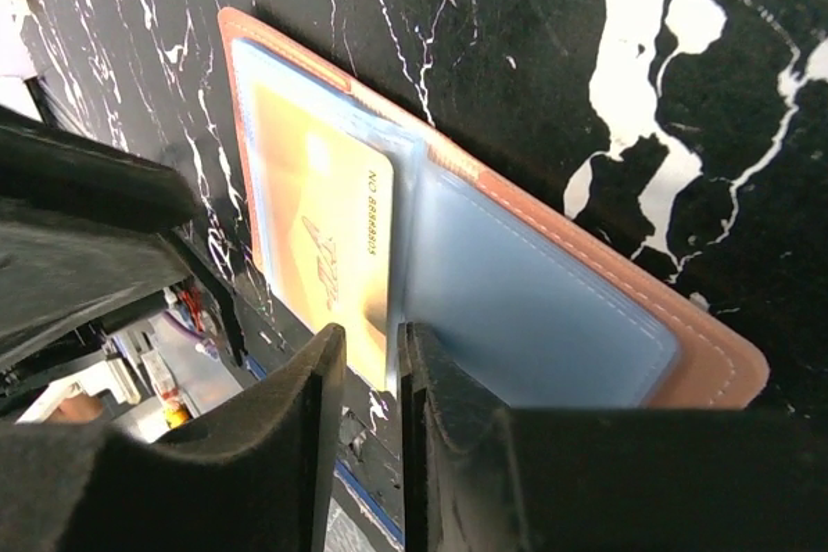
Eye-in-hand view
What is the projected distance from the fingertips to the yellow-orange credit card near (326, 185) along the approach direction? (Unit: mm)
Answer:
27
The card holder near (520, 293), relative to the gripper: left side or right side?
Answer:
right
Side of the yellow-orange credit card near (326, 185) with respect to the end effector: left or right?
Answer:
left
